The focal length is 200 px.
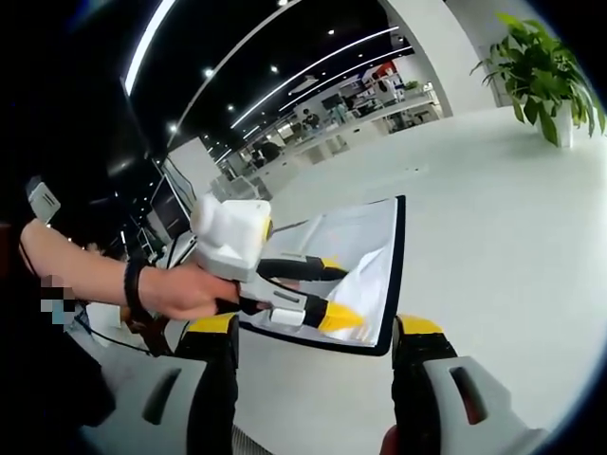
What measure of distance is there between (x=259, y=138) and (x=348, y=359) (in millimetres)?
5536

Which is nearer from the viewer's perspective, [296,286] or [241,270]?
[241,270]

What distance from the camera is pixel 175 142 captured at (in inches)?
145.92

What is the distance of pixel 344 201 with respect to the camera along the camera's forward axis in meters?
0.52

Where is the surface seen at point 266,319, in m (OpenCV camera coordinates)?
(-0.071, 0.140, 0.292)

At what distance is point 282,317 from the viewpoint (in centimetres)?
17.3

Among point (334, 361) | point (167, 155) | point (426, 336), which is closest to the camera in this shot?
point (426, 336)

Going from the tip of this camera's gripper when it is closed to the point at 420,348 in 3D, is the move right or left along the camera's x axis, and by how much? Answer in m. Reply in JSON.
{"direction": "right", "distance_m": 0.039}

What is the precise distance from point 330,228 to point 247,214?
0.861ft

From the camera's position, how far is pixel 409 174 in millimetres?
445

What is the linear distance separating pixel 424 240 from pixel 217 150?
17.940 feet

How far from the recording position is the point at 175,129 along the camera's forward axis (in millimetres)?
3134

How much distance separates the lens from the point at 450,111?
1.77 m

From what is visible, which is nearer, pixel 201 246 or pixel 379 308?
pixel 201 246

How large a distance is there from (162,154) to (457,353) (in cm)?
537.3

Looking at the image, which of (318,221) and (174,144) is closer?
(318,221)

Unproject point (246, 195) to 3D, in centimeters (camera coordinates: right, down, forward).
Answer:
(-115.9, -64.9, 341.9)

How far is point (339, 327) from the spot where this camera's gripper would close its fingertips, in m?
0.08

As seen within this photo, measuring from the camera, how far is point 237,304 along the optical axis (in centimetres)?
19.4

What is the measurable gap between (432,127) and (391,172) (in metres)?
0.46

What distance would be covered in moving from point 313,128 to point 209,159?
287.5 centimetres

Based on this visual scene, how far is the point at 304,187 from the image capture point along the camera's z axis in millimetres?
856

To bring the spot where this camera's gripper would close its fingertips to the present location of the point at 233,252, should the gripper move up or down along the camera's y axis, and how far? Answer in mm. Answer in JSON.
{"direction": "up", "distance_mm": 44}

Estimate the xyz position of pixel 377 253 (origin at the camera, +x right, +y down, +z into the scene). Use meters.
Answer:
(0.097, 0.032, 0.283)

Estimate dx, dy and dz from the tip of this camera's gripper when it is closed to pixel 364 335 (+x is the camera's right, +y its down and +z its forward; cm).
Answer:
(5.3, 4.8, 6.2)

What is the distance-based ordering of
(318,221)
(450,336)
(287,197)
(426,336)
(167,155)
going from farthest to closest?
(167,155), (287,197), (318,221), (450,336), (426,336)

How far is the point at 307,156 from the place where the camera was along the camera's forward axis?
2.92 m
